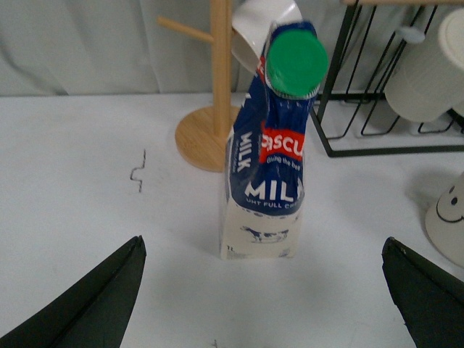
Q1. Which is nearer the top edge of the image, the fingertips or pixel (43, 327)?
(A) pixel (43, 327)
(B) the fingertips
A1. B

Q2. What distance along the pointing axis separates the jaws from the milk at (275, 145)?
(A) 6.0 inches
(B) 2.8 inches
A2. B

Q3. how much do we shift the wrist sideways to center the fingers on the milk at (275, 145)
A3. 0.6 inches right.

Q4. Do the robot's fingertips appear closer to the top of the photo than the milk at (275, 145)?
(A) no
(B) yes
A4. A

